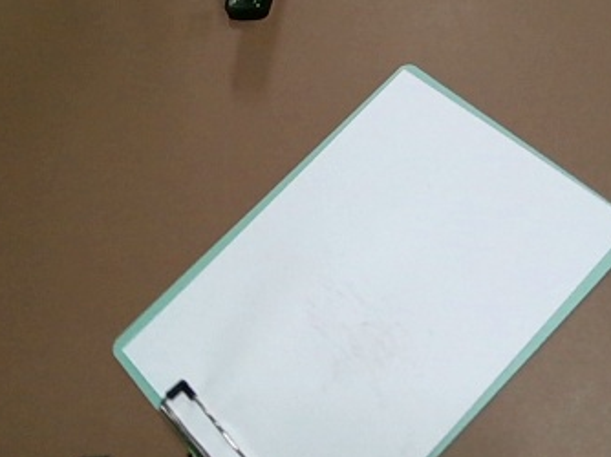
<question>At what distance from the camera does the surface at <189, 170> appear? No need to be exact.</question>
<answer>57 cm</answer>
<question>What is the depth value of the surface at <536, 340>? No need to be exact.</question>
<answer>43 cm</answer>
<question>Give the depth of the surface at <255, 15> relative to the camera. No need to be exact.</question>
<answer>61 cm</answer>
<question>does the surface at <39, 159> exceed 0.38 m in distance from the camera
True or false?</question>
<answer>True</answer>
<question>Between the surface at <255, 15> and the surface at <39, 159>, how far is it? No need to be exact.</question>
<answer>22 cm</answer>
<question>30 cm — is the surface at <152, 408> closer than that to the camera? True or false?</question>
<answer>False</answer>
